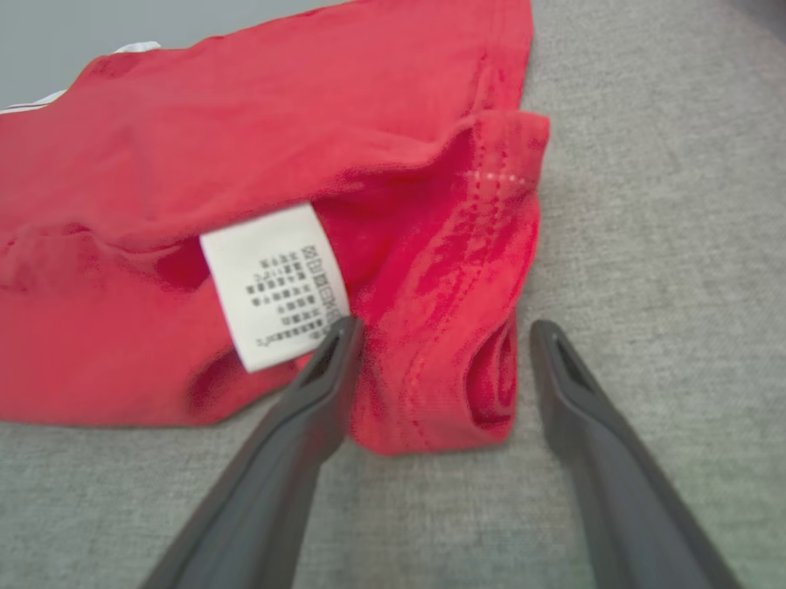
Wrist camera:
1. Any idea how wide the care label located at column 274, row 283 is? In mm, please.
27
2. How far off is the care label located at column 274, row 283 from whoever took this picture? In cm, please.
9.4
